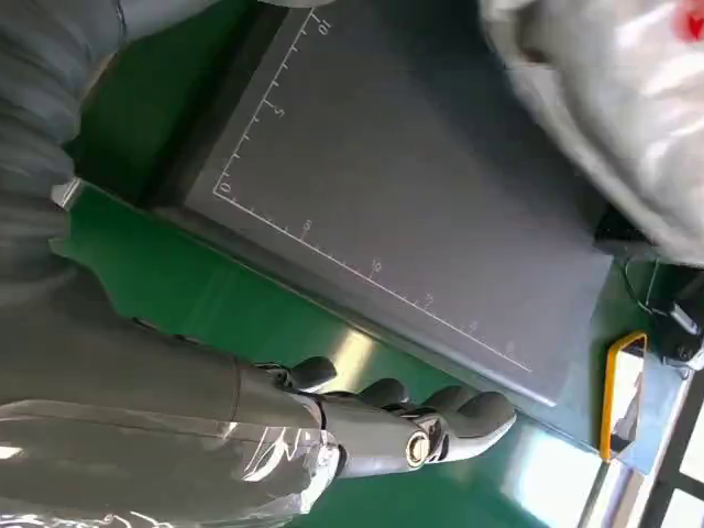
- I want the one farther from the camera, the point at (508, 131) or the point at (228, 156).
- The farther one is the point at (508, 131).
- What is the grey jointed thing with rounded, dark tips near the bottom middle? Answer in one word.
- Hand
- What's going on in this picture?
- A grey robotic arm with dark-tipped fingers reaches over a green surface beside a dark grey panel marked with white numbered scales, with a crinkled silvery covering at the top right and a small yellow-edged object at the right.
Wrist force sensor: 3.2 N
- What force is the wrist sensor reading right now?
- The wrist force sensor reads 3.2 N.
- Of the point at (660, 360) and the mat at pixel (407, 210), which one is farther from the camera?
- The point at (660, 360), by depth.
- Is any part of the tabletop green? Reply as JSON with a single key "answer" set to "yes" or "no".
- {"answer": "yes"}
